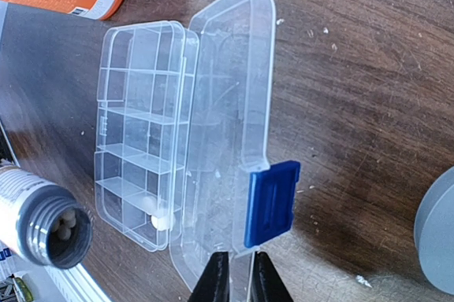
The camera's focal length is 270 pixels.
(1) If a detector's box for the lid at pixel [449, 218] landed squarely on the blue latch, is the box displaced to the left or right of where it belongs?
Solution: left
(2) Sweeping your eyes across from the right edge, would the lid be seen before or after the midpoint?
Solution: before
